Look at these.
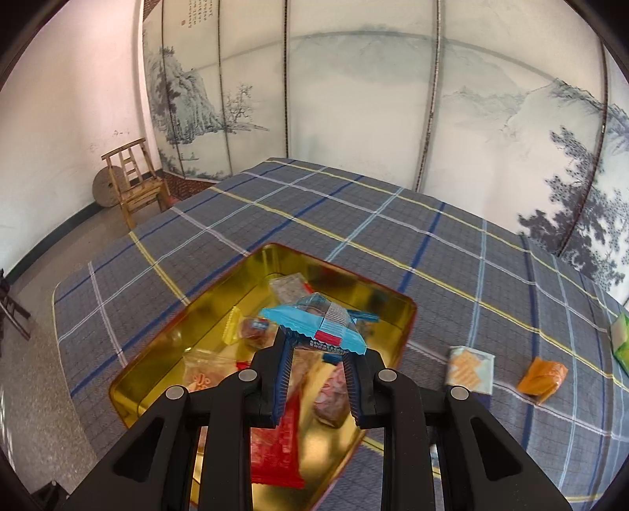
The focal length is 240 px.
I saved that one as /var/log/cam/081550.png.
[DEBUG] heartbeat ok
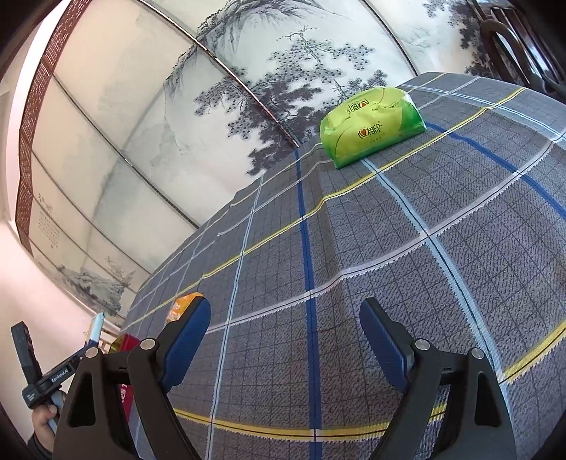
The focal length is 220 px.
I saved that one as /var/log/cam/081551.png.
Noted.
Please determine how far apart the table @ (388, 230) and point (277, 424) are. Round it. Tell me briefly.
About 16cm, straight-line.
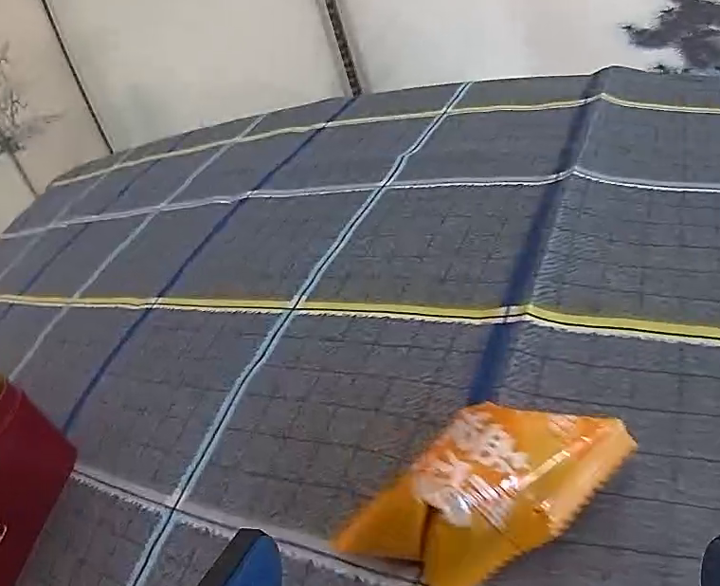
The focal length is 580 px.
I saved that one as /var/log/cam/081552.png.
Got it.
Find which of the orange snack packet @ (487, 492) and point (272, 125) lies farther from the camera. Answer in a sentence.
I'd go with point (272, 125).
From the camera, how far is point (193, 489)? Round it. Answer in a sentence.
It's 21cm away.
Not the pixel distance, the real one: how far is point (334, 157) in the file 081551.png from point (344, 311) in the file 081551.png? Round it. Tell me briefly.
20cm
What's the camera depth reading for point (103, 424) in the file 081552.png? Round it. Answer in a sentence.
It's 26cm away.
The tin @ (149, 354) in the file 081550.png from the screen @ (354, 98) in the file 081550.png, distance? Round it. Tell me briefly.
Roughly 76cm.
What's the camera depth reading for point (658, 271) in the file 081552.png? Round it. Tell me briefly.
About 22cm.
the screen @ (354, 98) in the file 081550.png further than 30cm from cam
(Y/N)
Y
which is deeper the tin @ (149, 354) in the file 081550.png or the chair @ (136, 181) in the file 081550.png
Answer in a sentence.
My answer is the chair.
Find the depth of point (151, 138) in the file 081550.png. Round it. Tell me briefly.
155cm.
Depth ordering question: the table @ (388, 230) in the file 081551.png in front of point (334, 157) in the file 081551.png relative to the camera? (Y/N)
Y
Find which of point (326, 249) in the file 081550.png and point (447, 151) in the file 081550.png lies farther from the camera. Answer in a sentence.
Point (447, 151) in the file 081550.png, it's more distant.
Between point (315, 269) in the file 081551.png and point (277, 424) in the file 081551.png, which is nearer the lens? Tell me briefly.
point (277, 424) in the file 081551.png
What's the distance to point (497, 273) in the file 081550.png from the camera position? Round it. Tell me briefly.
Roughly 31cm from the viewpoint.
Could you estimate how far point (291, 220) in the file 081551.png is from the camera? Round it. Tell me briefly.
27cm or so.
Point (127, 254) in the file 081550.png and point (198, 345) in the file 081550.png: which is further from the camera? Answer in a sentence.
My answer is point (127, 254) in the file 081550.png.
